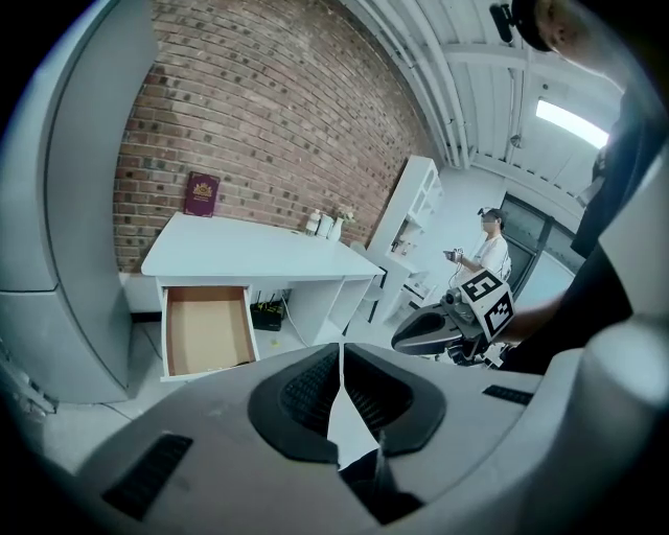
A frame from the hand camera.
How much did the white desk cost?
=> Can't tell from the photo
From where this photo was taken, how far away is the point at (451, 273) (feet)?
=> 7.3 feet.
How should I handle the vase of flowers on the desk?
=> Hold it upright and gently
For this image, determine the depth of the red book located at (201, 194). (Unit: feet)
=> 2.0 feet.
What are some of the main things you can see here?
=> White desk, open drawer, brick wall, shelves, people, gripper
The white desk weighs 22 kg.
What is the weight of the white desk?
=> The white desk weighs 22 kg.
